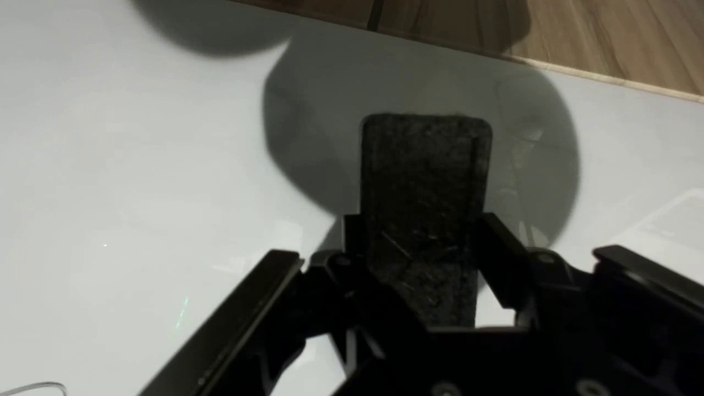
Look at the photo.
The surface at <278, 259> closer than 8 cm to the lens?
no

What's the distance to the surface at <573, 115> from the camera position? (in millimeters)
about 390 mm

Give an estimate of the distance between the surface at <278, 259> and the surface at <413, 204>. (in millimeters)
about 66 mm

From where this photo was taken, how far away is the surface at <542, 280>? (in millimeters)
about 109 mm

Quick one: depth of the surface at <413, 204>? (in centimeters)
about 16.3 cm

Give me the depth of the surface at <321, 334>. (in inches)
about 4.8 in

